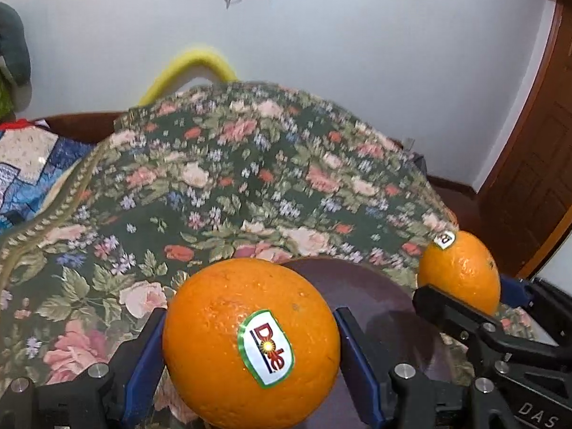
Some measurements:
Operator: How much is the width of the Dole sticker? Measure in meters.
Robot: approximately 0.014m
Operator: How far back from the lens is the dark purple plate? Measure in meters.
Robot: approximately 0.217m
